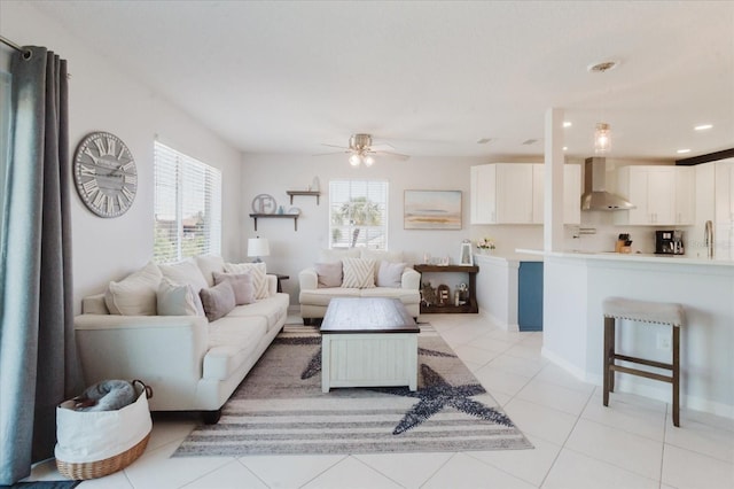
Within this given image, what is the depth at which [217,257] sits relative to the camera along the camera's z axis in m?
3.87

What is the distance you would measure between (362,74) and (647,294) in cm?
276

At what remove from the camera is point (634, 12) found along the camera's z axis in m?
1.79

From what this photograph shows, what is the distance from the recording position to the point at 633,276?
2.51 meters

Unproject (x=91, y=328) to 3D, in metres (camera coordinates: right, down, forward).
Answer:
(-1.72, 0.53, 2.00)

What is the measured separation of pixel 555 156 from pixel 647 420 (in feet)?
7.51

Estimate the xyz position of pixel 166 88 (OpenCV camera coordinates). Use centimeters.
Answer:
(-177, -137, 284)

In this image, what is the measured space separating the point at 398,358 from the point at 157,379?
1.63 metres

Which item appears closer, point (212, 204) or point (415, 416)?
point (415, 416)

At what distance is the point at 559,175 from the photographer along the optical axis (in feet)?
10.5

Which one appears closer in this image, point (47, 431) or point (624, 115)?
point (47, 431)

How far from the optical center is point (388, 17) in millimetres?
1852

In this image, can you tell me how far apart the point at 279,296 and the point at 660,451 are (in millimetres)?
3529

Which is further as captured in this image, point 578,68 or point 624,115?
point 624,115

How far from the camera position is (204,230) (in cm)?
411

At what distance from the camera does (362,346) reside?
8.04 feet

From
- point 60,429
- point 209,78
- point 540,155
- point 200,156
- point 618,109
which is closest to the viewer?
point 60,429

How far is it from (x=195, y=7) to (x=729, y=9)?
2924 mm

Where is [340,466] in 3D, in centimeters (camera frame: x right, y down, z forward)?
(-14, 117, 170)

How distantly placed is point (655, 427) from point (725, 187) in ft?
15.7

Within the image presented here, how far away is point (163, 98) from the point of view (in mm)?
3041

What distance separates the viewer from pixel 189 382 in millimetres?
2037

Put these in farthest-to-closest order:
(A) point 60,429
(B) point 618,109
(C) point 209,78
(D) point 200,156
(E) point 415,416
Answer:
(D) point 200,156 > (B) point 618,109 > (C) point 209,78 > (E) point 415,416 > (A) point 60,429
